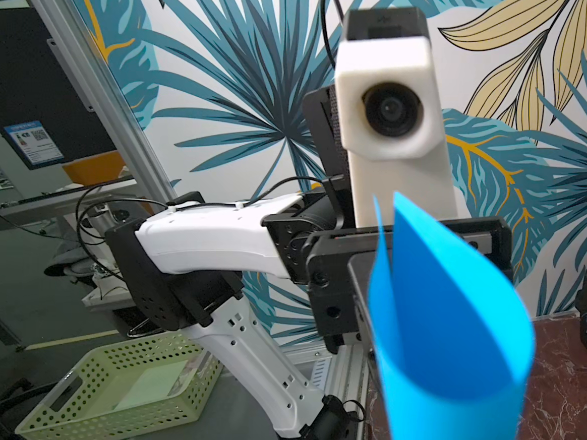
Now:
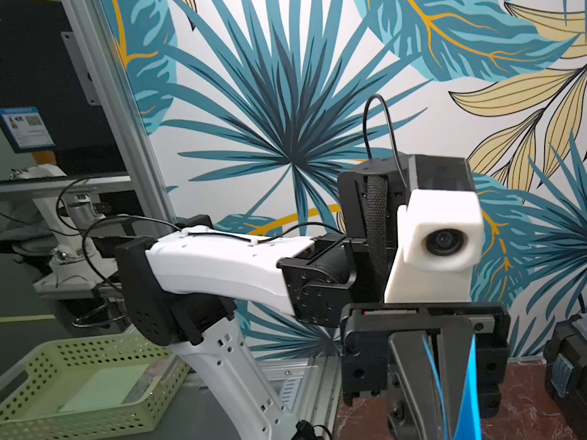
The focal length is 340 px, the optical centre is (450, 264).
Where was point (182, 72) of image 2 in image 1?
[161, 57]
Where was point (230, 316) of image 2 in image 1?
[238, 295]
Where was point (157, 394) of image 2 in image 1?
[195, 385]
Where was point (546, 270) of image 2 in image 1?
[571, 217]
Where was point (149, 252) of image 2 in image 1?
[138, 233]
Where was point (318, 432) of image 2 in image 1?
[350, 407]
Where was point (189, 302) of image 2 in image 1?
[194, 284]
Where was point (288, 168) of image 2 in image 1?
[283, 143]
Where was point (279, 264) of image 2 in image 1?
[263, 222]
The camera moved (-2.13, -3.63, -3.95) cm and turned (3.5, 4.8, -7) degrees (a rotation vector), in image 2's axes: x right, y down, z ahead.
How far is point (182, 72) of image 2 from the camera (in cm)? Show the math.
Same point in image 1: (161, 57)
Lens distortion: small, but non-square pixels can throw off triangulation
Depth ≈ 55.0 cm
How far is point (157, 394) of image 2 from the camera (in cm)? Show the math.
Same point in image 1: (195, 385)
Lens distortion: small, but non-square pixels can throw off triangulation
Depth ≈ 67.3 cm
